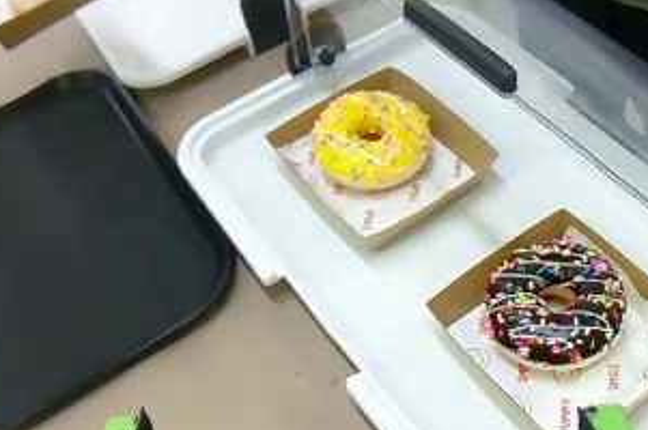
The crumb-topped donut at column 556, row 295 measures 9.1 centimeters across.
